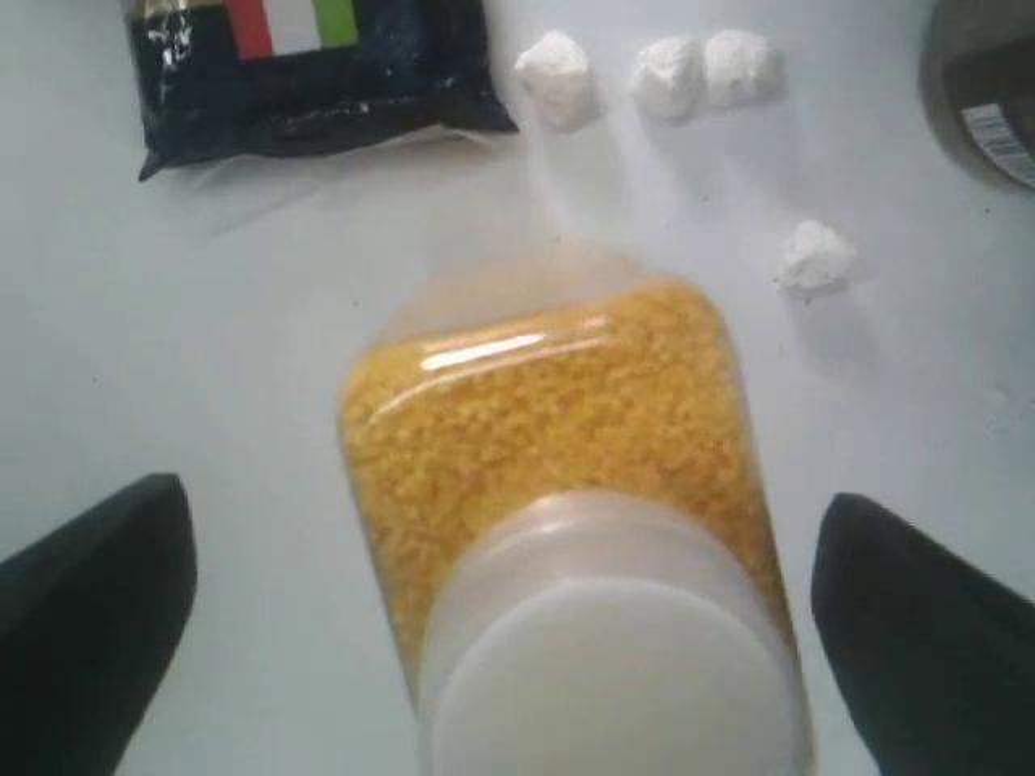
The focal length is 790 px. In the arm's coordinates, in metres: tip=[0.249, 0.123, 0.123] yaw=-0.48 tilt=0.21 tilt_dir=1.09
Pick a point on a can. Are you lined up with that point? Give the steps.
Can: pixel (987, 83)
Going straight down, the gripper lands at: (512, 563)
Gap right in the image ~ 0.114 m
Gap up in the image ~ 0.087 m
Image right, in the arm's axes = (cos(yaw), sin(yaw)) = (cos(-0.48), sin(-0.48)) = (0.887, -0.462)
Image up, in the arm's axes = (-sin(yaw), cos(yaw)) = (0.462, 0.887)
Move = gap right * image right + gap up * image up = 0.114 * (0.887, -0.462) + 0.087 * (0.462, 0.887) = (0.141, 0.025) m
New position = tip + move = (0.249, 0.123) + (0.141, 0.025) = (0.390, 0.148) m
Distance to move = sqrt(0.141**2 + 0.025**2) = 0.143 m
Lined up (within 0.02 m)? 0.143 >= 0.02, so no
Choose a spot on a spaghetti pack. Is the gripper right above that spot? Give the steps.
Spaghetti pack: pixel (309, 73)
Going straight down, the gripper lands at: (512, 563)
Gap right in the image ~ -0.053 m
Gap up in the image ~ 0.089 m
Image right, in the arm's axes = (cos(yaw), sin(yaw)) = (cos(-0.48), sin(-0.48)) = (0.887, -0.462)
Image up, in the arm's axes = (-sin(yaw), cos(yaw)) = (0.462, 0.887)
Move = gap right * image right + gap up * image up = -0.053 * (0.887, -0.462) + 0.089 * (0.462, 0.887) = (-0.006, 0.103) m
New position = tip + move = (0.249, 0.123) + (-0.006, 0.103) = (0.243, 0.226) m
Distance to move = sqrt((-0.006)**2 + 0.103**2) = 0.103 m
Lined up (within 0.02 m)? 0.103 >= 0.02, so no
